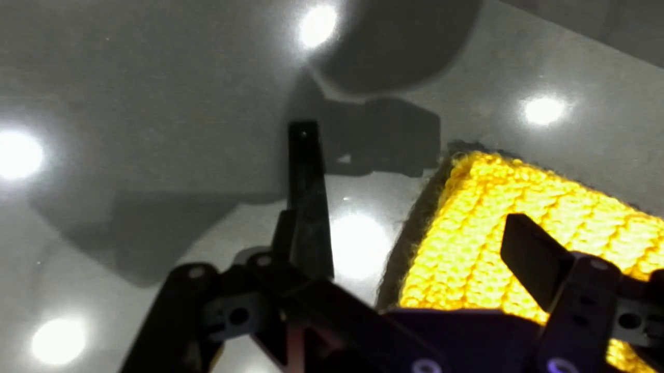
Operator: Let me know how far beyond pixel (584, 312) pixel (373, 151) sits along the viewing direction.
Robot: By about 13.2 cm.
Operator: From the camera's point of view, is pixel (391, 350) or the black serving spoon @ (306, 170) farther away?
Robot: I'd go with the black serving spoon @ (306, 170).
Operator: Say which is nearer to the lens: pixel (451, 333) or pixel (593, 158).
Robot: It looks like pixel (451, 333) is nearer.
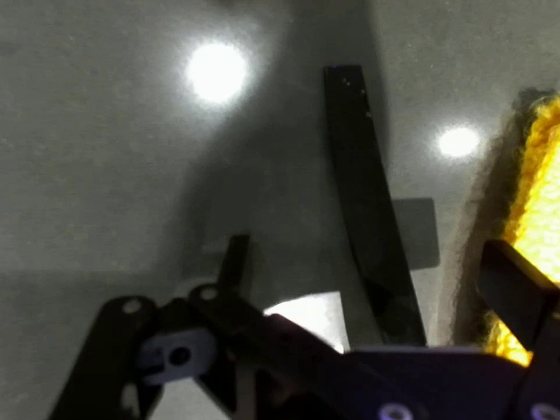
Operator: Let me know how far beyond pixel (431, 397) pixel (287, 226) sits along the viewing direction.
Robot: By about 8.4 cm.
Operator: From the camera's point of view, is pixel (127, 395) or the black serving spoon @ (367, 200) farther away?
Robot: I'd go with the black serving spoon @ (367, 200).
Operator: Say which is nearer to the lens: pixel (518, 268) or pixel (205, 230).
Robot: It looks like pixel (518, 268) is nearer.
